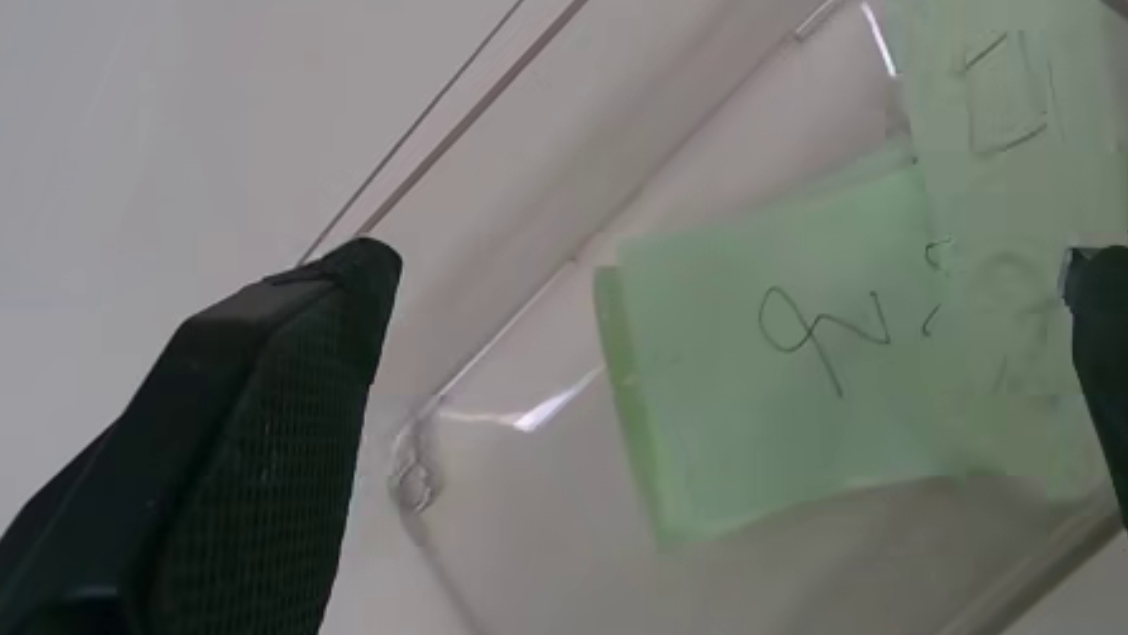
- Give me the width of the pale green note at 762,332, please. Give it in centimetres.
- 5.4 centimetres
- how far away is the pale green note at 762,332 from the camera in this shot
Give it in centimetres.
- 16.4 centimetres
